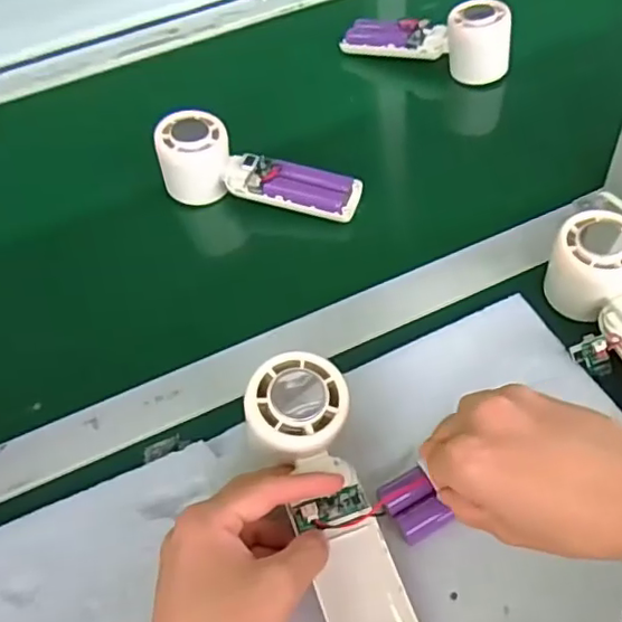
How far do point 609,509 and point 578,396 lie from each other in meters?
0.153

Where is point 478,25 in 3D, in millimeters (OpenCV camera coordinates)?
(150, -255, 590)

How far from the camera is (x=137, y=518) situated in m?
0.378

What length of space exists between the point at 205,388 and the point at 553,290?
0.247 metres

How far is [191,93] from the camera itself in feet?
2.992

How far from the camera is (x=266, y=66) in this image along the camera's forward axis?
899mm

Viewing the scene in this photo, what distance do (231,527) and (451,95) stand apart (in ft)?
1.637

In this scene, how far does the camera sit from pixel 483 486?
26.9cm

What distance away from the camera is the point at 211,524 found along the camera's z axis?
30.1 cm

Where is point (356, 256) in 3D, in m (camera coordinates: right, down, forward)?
(0.072, -0.084, 1.029)

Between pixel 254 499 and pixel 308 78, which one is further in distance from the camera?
pixel 308 78

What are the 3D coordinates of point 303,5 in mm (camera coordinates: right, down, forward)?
(-7, -343, 757)

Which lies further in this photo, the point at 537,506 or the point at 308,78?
the point at 308,78

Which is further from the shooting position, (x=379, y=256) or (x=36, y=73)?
(x=379, y=256)

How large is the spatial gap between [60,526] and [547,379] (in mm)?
306

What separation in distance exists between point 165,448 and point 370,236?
63.9 cm

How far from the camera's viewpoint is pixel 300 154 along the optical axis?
959 millimetres

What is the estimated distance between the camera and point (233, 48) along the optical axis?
0.887 meters

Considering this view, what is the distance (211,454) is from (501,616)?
0.189 metres

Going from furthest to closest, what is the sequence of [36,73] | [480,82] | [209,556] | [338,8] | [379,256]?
[379,256]
[338,8]
[36,73]
[480,82]
[209,556]

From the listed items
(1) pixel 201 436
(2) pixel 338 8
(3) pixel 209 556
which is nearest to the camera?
(3) pixel 209 556

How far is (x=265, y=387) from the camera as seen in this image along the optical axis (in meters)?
0.354

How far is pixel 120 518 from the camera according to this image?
0.379m
